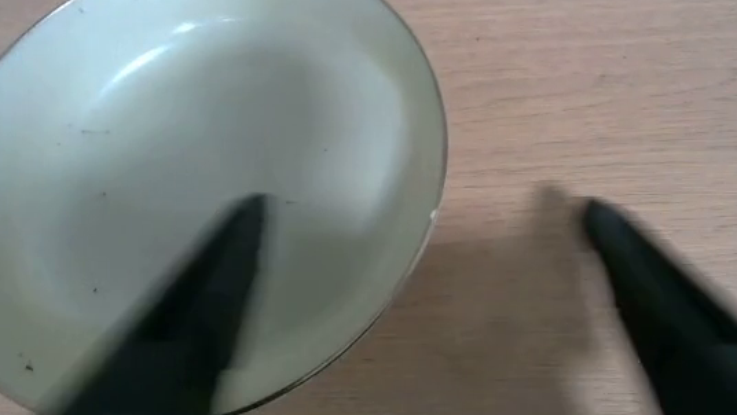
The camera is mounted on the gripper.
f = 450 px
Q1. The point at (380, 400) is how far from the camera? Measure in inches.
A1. 5.1 inches from the camera.

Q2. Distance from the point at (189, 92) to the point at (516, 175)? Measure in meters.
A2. Just about 0.122 meters.

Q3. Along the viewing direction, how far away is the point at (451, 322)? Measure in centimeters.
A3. Its depth is about 13.6 centimeters.

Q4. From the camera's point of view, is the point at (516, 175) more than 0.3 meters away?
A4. no

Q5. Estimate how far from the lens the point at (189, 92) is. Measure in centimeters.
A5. 16.9 centimeters, roughly.

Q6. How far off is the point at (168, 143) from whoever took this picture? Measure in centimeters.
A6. Estimated at 16.7 centimeters.

